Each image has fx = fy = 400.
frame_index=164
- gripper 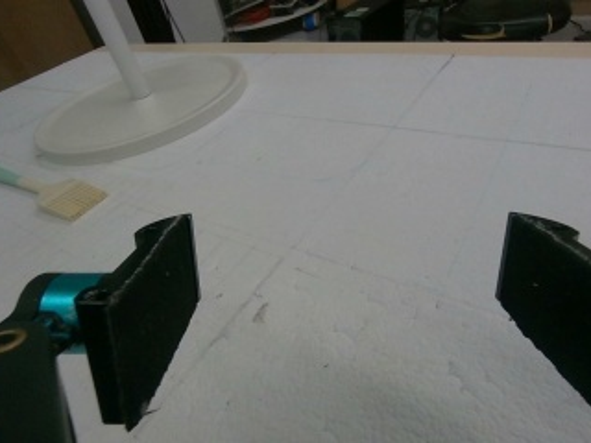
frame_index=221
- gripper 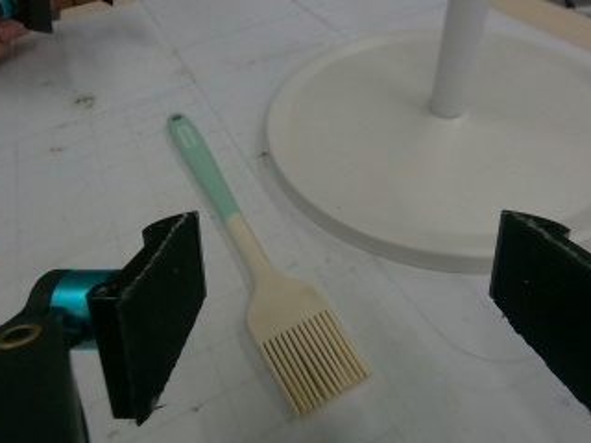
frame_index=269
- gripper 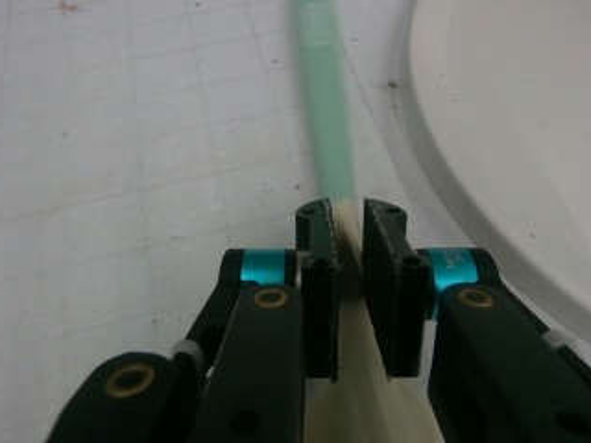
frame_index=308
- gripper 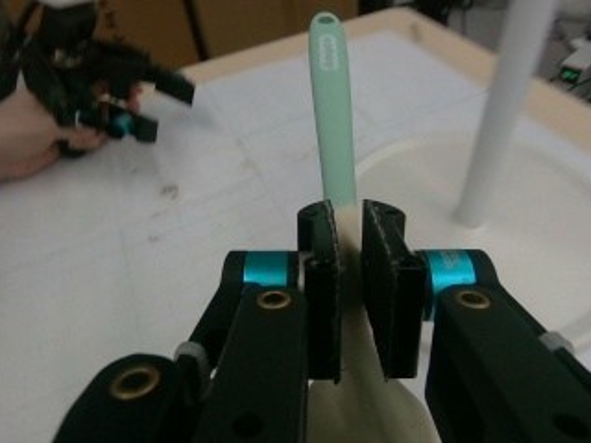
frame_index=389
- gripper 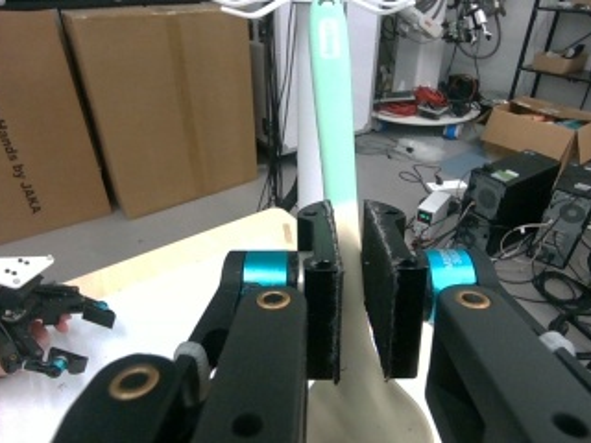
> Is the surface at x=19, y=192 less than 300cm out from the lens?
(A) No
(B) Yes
(B) Yes
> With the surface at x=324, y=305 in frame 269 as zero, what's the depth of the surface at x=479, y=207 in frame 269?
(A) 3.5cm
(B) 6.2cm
(A) 3.5cm
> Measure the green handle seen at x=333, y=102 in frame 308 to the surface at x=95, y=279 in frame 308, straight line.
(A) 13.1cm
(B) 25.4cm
(B) 25.4cm
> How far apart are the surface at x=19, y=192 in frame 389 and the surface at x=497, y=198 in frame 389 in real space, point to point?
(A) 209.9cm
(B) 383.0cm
(A) 209.9cm
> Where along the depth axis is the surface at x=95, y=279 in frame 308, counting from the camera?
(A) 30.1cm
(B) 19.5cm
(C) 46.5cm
(A) 30.1cm
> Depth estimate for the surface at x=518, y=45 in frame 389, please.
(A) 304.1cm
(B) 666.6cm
(A) 304.1cm
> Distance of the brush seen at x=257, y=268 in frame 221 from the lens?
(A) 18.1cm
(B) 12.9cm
(A) 18.1cm
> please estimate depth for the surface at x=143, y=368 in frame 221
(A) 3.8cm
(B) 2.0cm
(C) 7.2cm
(C) 7.2cm
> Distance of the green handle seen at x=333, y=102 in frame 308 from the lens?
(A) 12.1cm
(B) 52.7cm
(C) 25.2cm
(A) 12.1cm
